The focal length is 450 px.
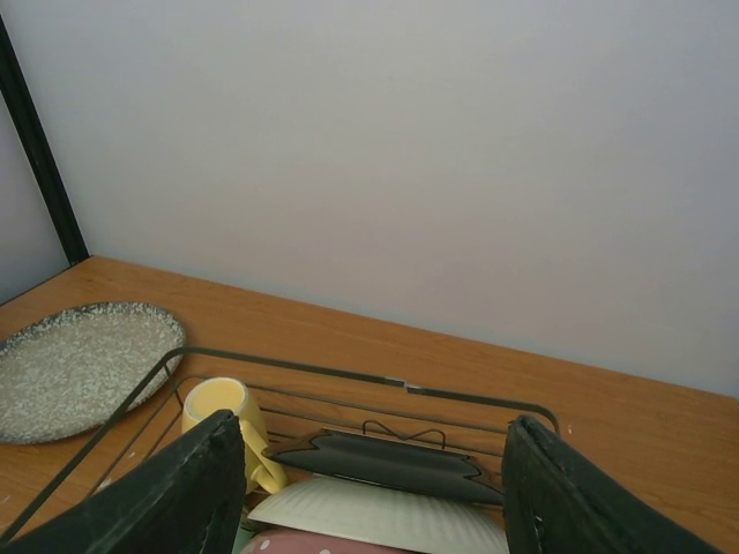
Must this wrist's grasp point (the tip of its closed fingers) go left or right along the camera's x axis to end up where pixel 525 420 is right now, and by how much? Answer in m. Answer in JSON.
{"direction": "right", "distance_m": 0.029}

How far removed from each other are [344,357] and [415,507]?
15.13 inches

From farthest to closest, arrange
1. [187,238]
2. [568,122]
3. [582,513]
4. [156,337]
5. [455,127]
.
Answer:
[187,238]
[156,337]
[455,127]
[568,122]
[582,513]

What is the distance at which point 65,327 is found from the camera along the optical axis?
2.258 feet

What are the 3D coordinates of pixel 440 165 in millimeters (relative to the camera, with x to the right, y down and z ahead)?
(91, -140, 579)

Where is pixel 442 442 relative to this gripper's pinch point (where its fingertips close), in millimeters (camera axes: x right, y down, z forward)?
(84, 162, 427)

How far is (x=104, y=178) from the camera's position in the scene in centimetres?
79.8

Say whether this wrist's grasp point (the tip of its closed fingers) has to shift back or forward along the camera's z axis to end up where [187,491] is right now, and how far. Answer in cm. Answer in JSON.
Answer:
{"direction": "back", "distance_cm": 2.8}

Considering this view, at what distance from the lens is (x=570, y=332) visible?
0.631 m

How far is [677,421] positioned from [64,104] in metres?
1.024

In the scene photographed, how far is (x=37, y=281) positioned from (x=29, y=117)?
0.307m

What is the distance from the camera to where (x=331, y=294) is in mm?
746

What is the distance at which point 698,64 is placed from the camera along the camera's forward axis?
44.1 centimetres

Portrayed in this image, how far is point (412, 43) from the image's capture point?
519 millimetres

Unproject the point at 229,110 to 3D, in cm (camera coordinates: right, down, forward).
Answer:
(-20.0, -23.6, 64.3)

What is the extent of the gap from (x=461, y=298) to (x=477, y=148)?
0.221 meters

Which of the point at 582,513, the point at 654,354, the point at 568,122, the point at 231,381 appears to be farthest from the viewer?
the point at 654,354

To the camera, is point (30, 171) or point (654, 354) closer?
point (654, 354)

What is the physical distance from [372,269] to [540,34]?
1.231 feet

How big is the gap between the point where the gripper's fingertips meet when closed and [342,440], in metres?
0.266

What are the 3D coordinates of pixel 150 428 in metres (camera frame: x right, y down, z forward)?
(-0.262, 0.185, 0.538)

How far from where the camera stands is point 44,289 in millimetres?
793

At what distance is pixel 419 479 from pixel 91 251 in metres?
0.880

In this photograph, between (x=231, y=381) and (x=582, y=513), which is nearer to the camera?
(x=582, y=513)

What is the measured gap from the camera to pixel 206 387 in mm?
427

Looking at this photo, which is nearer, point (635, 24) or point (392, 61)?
point (635, 24)

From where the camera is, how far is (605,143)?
0.502m
